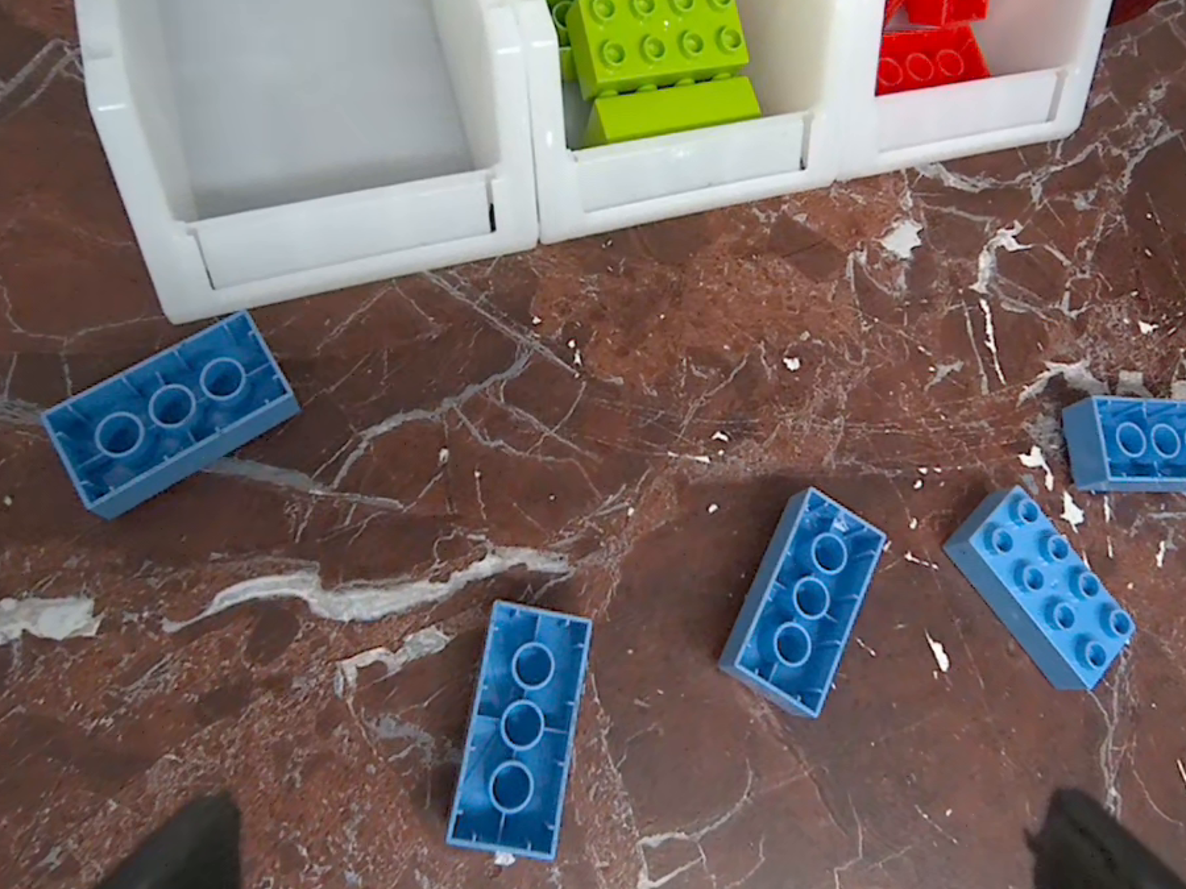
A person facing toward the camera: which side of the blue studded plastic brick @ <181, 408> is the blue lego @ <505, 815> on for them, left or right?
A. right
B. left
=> B. left
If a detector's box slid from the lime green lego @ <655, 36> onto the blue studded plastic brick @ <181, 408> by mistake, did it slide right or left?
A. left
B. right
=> A. left
